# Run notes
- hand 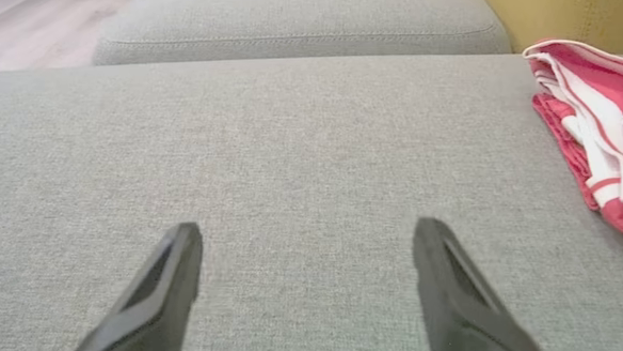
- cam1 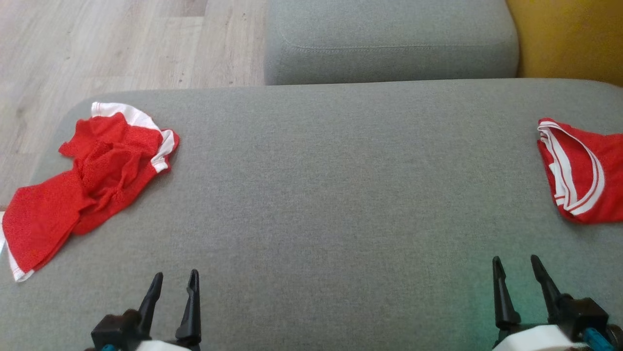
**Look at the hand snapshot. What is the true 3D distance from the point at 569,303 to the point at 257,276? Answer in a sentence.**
I'd say 128 mm.

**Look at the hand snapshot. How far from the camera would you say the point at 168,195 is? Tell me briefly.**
270 mm.

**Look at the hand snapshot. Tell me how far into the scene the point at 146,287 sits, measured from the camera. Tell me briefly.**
Estimated at 90 mm.

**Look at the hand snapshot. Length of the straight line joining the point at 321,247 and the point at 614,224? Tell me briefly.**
Roughly 130 mm.

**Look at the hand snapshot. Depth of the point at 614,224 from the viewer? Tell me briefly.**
232 mm, roughly.

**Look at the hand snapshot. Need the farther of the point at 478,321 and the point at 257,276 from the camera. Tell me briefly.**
Looks like the point at 257,276.

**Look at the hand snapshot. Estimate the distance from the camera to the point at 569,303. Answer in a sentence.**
I'd say 210 mm.

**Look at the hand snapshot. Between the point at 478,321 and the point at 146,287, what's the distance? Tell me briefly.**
About 55 mm.

